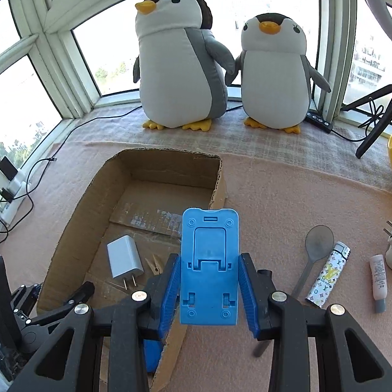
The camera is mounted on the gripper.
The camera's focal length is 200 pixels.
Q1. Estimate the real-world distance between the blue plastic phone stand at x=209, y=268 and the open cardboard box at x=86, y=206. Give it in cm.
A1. Approx. 20.2 centimetres.

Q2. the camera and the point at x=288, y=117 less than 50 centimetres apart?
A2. Yes.

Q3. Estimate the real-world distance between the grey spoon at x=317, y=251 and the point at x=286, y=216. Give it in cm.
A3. Approx. 6.0 centimetres.

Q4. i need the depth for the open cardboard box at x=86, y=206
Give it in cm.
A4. Approx. 23.6 centimetres.

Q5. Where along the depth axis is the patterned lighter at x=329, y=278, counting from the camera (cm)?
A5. Approx. 16.2 centimetres.

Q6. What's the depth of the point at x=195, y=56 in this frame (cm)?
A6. Approx. 26.5 centimetres.

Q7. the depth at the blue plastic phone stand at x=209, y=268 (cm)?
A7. Approx. 10.8 centimetres.

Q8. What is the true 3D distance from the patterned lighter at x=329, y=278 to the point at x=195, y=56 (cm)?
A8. Approx. 36.3 centimetres.

